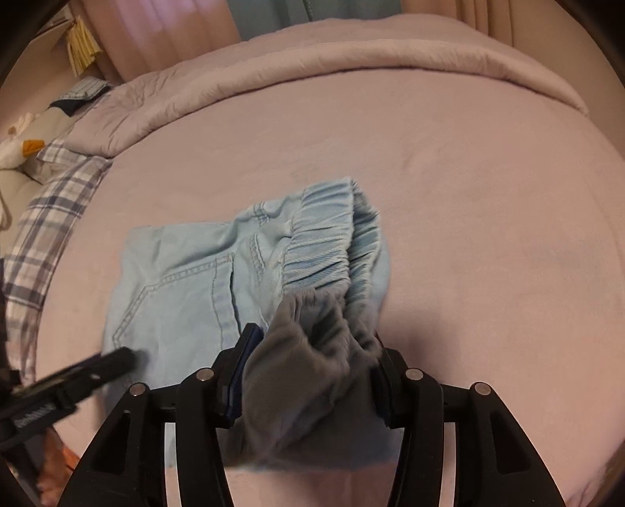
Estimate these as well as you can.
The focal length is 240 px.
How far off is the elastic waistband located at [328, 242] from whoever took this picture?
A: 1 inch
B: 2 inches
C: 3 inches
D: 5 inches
D: 5 inches

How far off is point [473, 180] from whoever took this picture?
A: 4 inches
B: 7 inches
B: 7 inches

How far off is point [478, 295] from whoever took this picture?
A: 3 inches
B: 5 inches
B: 5 inches

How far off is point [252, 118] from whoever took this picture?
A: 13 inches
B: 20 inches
A: 13 inches

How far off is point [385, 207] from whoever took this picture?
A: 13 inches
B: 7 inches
B: 7 inches

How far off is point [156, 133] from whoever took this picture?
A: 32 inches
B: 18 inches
B: 18 inches

